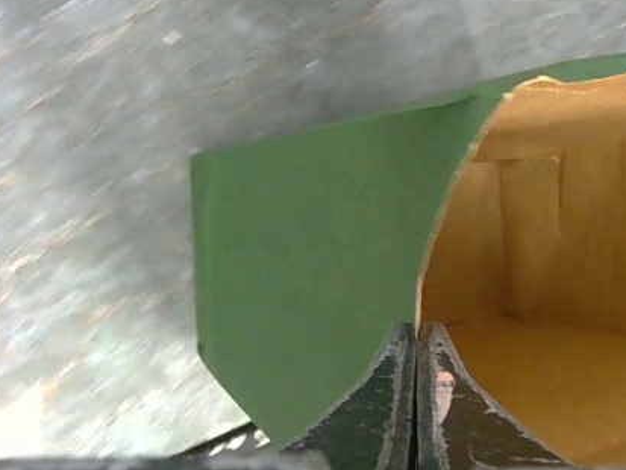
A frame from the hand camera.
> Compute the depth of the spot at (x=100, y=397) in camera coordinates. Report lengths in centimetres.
About 38.3 centimetres.
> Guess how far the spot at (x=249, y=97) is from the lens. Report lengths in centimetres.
That's 39.7 centimetres.
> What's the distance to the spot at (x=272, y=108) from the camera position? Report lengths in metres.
Depth: 0.401 metres.
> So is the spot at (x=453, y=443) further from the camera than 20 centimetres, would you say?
no
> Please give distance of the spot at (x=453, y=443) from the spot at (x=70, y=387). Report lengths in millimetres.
Roughly 337 millimetres.
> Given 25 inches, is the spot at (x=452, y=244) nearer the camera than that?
yes
